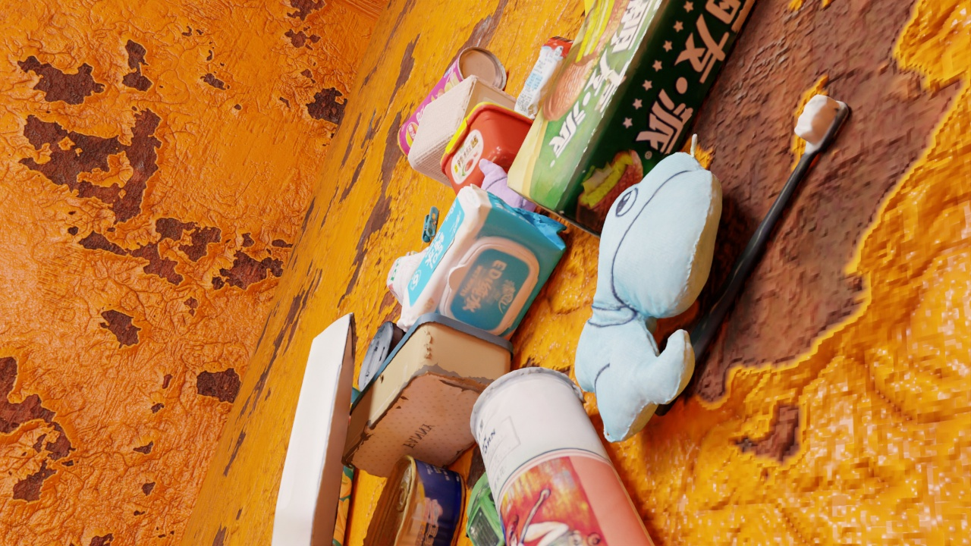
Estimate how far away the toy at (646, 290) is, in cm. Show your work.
Edges: (671, 154), (620, 441)
True span across the line of sight ≈ 16.2 cm
Apparent span = √((671 − 620)² + (441 − 154)²) = 291 px
Focal length ≈ 700 px
Distance = focal length × true span ÷ apparent span = 700 × 16.2 ÷ 291 = 39.0 cm
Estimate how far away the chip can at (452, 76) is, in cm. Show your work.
Edges: (397, 138), (503, 66)
True span across the line of sight ≈ 17.7 cm
Apparent span = √((503 − 397)² + (138 − 66)²) = 128 px
Distance = focal length × true span ÷ apparent span = 700 × 17.7 ÷ 128 = 96.8 cm
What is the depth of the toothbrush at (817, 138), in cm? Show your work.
Edges: (834, 99), (690, 339)
True span across the line of sight ≈ 14.1 cm
Apparent span = √((834 − 690)² + (339 − 99)²) = 280 px
Distance = focal length × true span ÷ apparent span = 700 × 14.1 ÷ 280 = 35.2 cm
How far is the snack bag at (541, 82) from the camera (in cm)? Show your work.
Edges: (561, 37), (522, 115)
True span across the line of sight ≈ 8.9 cm
Apparent span = √((561 − 522)² + (115 − 37)²) = 87 px
Distance = focal length × true span ÷ apparent span = 700 × 8.9 ÷ 87 = 71.6 cm
